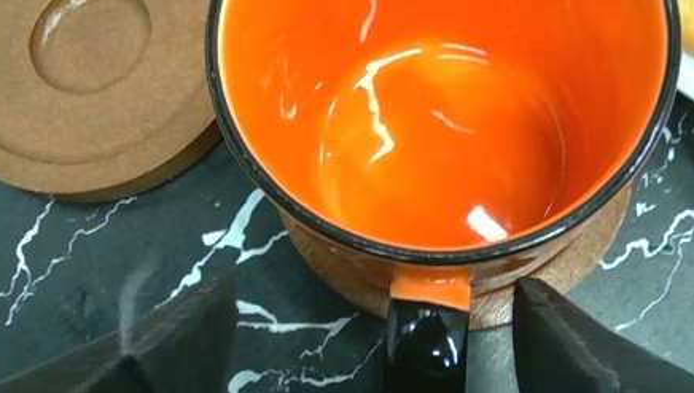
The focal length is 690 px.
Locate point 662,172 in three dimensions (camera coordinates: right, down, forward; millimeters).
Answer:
(98, -7, 207)

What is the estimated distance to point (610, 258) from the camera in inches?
7.97

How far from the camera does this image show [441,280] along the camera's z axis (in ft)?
0.405

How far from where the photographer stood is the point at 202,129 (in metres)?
0.216

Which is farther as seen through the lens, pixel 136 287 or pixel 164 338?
pixel 136 287

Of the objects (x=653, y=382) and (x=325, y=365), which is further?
(x=325, y=365)

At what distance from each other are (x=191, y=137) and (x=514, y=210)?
0.103m

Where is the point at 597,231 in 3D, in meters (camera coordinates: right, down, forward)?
(0.072, 0.010, 0.193)

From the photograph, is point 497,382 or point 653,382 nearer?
point 653,382

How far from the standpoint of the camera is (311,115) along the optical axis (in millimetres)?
166

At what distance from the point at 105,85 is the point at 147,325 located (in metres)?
0.135

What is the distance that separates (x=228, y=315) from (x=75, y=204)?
9.5 centimetres

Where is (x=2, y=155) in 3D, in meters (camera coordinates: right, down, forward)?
(-0.106, -0.013, 0.222)

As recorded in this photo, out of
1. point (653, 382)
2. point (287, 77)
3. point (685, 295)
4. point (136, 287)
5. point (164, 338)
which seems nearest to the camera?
point (653, 382)

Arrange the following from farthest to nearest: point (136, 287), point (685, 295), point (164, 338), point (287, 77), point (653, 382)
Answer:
point (136, 287) > point (685, 295) > point (287, 77) > point (164, 338) > point (653, 382)

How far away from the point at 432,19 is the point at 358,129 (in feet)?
0.108

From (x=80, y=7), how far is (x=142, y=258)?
8.8 centimetres

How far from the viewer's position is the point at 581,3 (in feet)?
0.480

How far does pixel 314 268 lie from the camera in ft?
0.687

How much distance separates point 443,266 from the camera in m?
0.116

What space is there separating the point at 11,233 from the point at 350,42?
0.132 m

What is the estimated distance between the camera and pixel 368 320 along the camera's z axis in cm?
20.7

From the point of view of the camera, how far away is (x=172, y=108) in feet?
0.723
